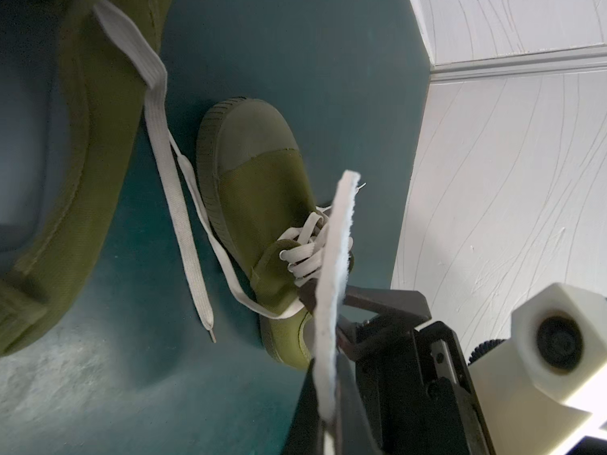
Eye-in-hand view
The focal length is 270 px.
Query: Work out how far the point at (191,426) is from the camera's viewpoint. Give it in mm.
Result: 248 millimeters
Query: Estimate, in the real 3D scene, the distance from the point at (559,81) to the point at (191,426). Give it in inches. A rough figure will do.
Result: 32 inches
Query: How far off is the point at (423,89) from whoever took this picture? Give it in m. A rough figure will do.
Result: 0.57 meters
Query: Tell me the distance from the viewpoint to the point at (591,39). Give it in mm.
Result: 444 millimeters
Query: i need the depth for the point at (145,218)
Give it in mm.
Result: 187 millimeters
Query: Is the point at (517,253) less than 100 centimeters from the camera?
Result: yes
